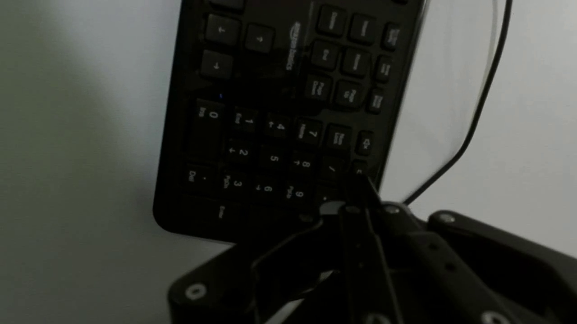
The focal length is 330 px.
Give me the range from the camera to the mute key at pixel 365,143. 204 millimetres
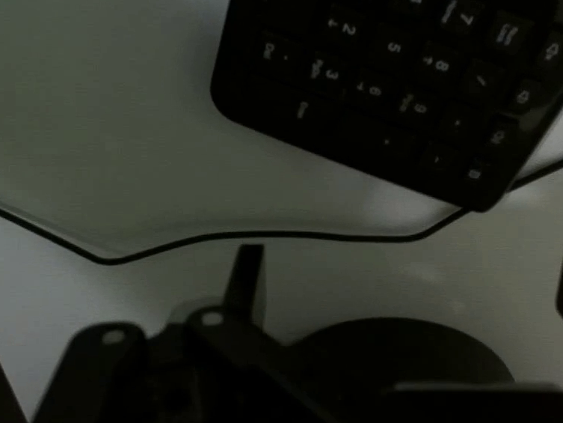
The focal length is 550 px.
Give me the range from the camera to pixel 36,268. 332 millimetres
